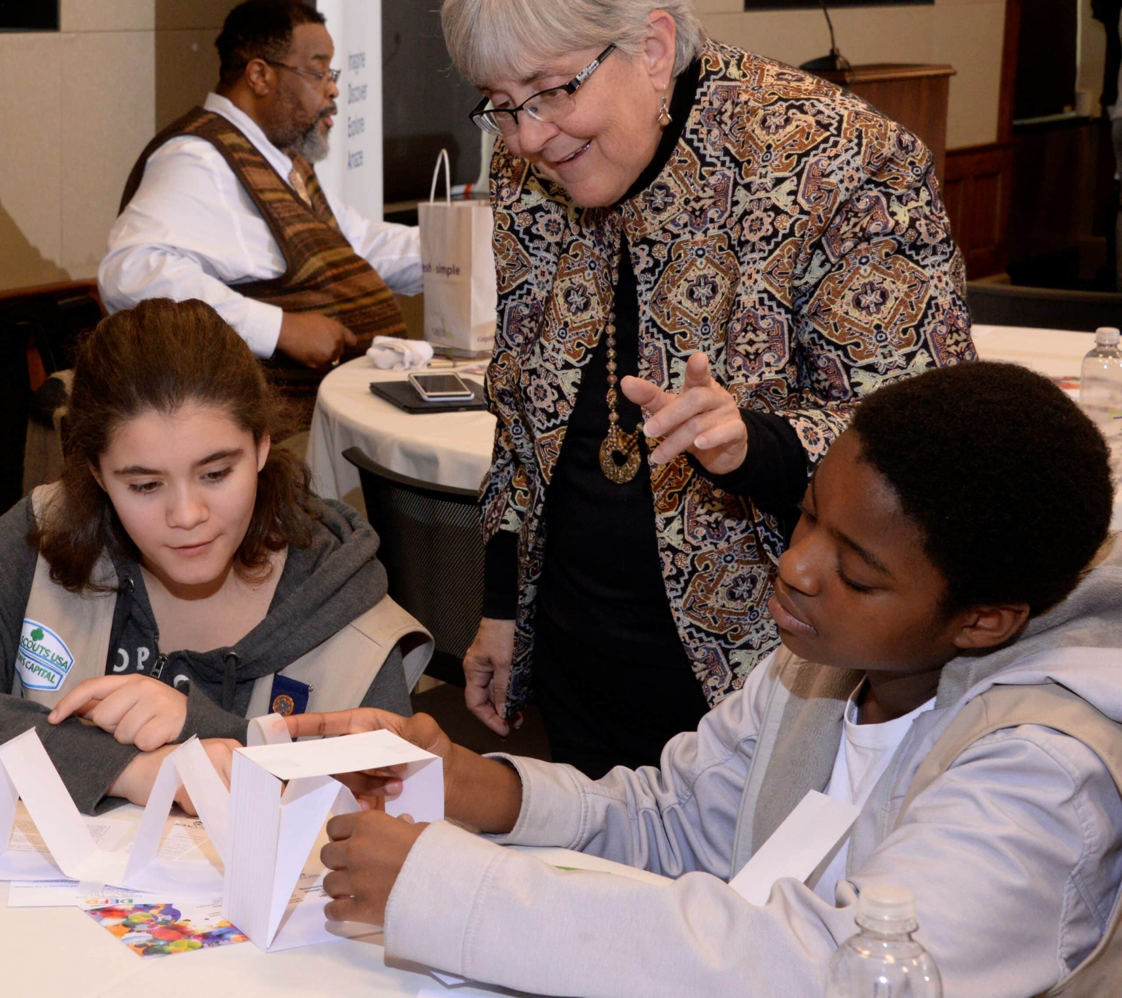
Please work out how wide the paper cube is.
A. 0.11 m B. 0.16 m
B.
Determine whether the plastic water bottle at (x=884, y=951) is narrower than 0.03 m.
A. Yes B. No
B.
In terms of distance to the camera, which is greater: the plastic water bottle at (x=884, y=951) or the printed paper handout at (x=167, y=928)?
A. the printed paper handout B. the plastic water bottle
A.
